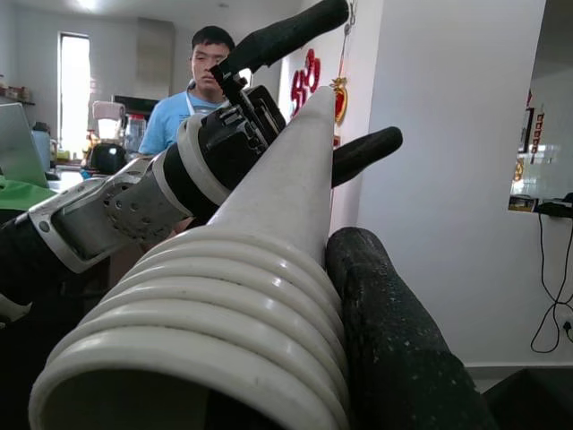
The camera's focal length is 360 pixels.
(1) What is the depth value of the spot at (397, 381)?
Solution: Maybe 6.1 cm.
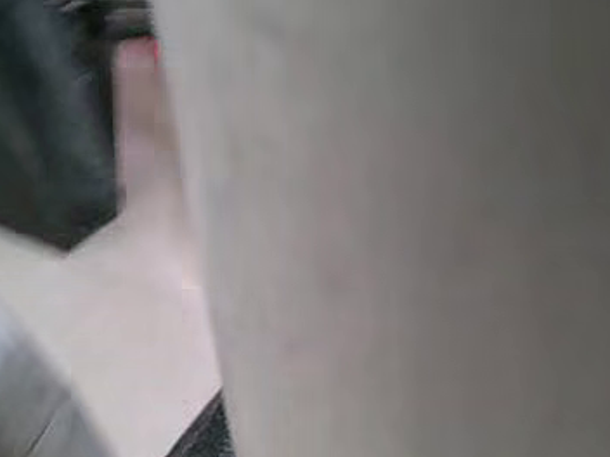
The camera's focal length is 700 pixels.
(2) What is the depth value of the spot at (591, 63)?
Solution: Maybe 3.9 cm.
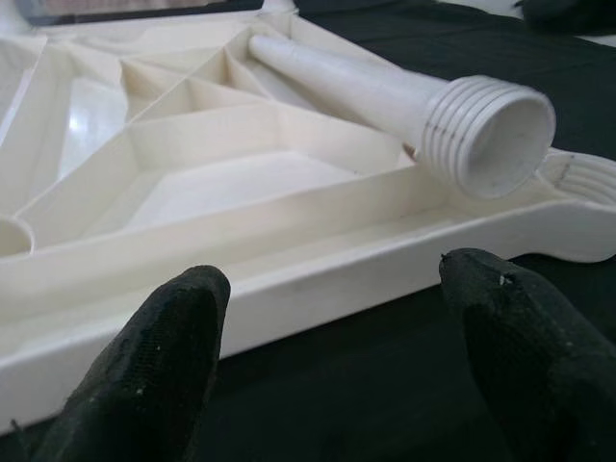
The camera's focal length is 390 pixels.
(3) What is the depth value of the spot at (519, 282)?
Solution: Maybe 7.3 cm.
